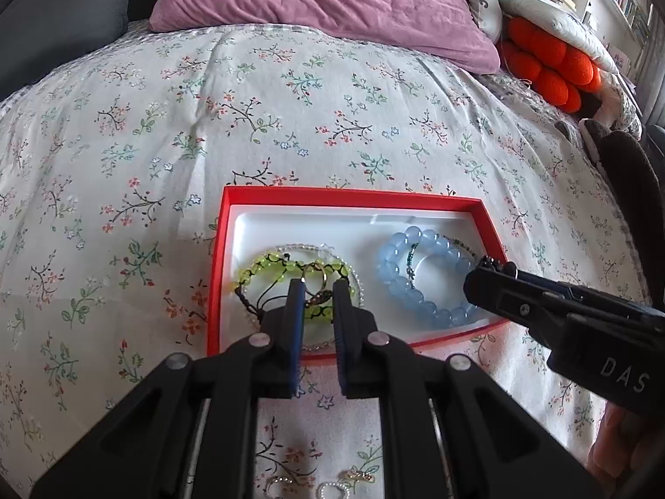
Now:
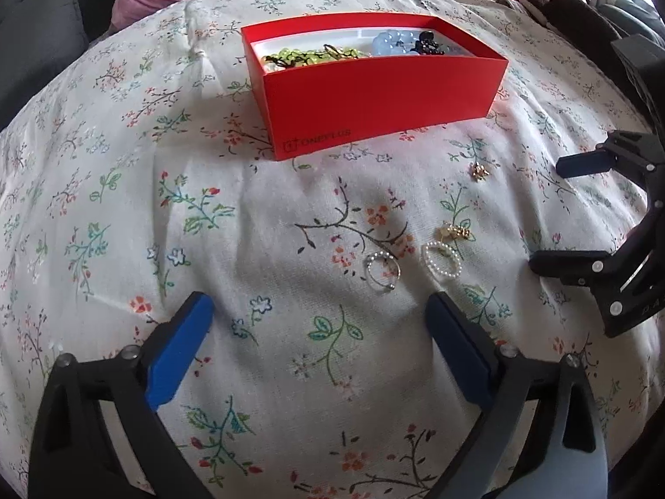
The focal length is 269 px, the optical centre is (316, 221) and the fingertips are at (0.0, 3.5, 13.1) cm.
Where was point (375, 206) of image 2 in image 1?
[295, 448]
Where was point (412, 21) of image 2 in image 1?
[446, 203]
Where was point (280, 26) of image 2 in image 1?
[276, 192]
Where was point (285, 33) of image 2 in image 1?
[281, 202]
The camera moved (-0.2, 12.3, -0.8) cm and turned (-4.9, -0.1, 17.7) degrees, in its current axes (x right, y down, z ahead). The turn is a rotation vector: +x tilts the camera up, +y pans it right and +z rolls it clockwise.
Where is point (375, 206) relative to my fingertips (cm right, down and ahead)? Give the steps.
In image 1: (295, 448)
Lens distortion: too large to triangulate
Depth ≈ 13.0 cm
Right of the camera = (x - centre x) · depth / focal length = (375 - 316) · 13.0 / 269 = 2.9 cm
Down from the camera = (y - centre y) · depth / focal length = (206 - 221) · 13.0 / 269 = -0.7 cm
Offset = (right, down, depth) - fingertips = (2.9, -0.7, 13.0) - (0.0, 3.5, 13.1) = (2.9, -4.2, -0.1) cm
Between the fingers? no
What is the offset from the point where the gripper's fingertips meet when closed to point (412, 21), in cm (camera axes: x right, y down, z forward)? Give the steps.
In image 1: (446, 203)
Lens distortion: too large to triangulate
Depth ≈ 17.9 cm
Right of the camera ≈ 8.5 cm
Down from the camera ≈ -17.7 cm
Offset = (right, down, depth) - fingertips = (8.5, -17.7, 17.9) - (0.0, 3.5, 13.1) = (8.5, -21.2, 4.8) cm
Between the fingers? no
